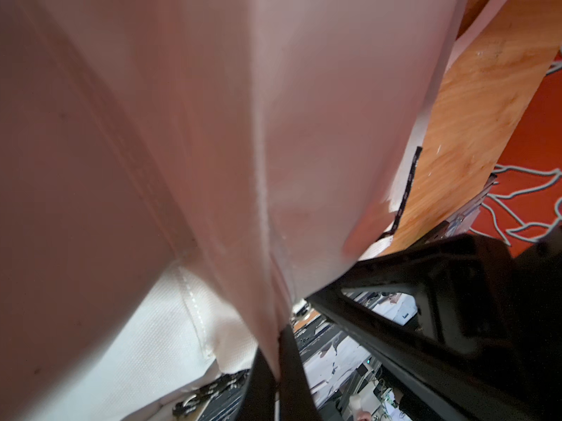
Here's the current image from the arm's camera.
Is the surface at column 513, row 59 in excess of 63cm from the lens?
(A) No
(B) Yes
(A)
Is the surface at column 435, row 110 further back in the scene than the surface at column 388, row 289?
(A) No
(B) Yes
(B)
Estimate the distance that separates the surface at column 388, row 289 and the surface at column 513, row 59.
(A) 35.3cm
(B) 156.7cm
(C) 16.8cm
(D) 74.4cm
(A)
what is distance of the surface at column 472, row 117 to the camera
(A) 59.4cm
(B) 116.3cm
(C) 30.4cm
(C)
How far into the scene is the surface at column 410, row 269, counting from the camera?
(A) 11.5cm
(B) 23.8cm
(A)
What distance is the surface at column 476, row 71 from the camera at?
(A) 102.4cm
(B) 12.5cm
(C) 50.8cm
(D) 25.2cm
(D)
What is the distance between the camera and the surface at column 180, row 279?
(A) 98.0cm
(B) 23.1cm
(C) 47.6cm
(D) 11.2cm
(D)
